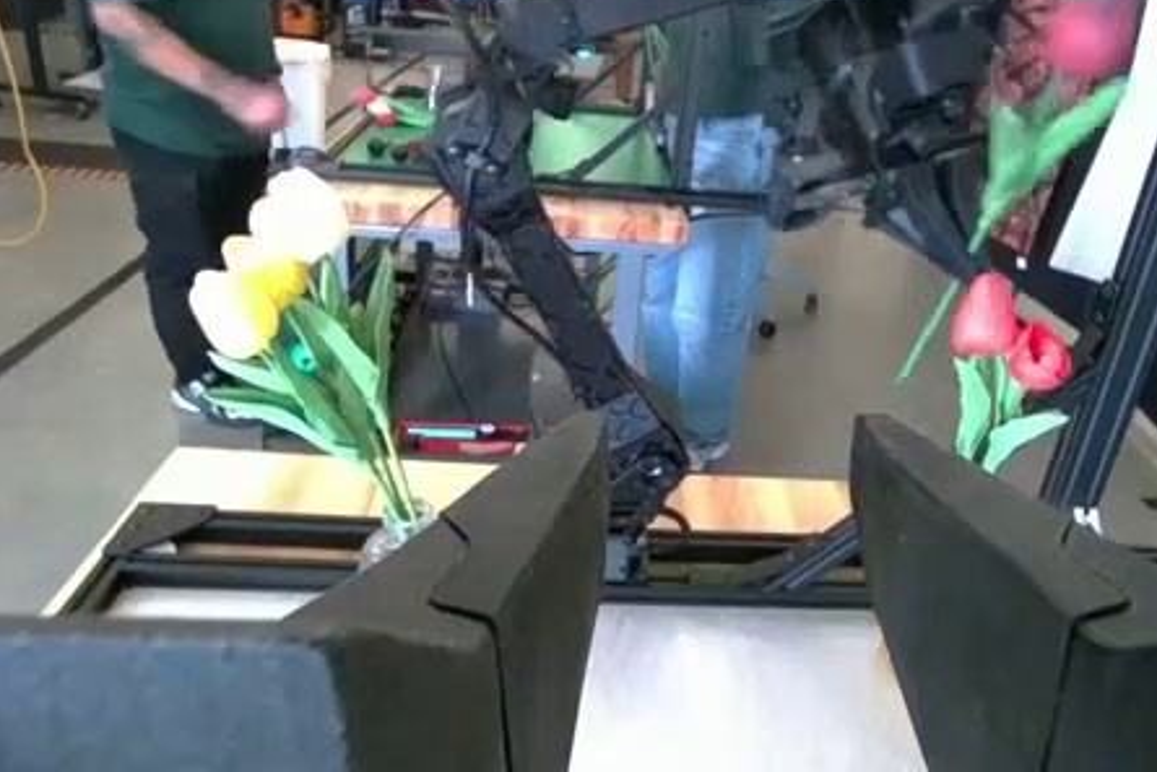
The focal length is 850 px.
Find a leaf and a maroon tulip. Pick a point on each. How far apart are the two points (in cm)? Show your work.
Leaf: at (1036, 424), depth: about 53.2 cm
Maroon tulip: at (984, 318), depth: about 48.7 cm
Gap across the image: about 8.5 cm
Depth gap = 53.2 - 48.7 = 4.5 cm
Straight-line distance = sqrt(gap across the image^2 + depth gap^2) = sqrt(8.5^2 + 4.5^2) = 9.6 cm
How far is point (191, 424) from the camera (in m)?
2.376
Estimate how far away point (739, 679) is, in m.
0.613
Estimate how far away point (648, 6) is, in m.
0.515
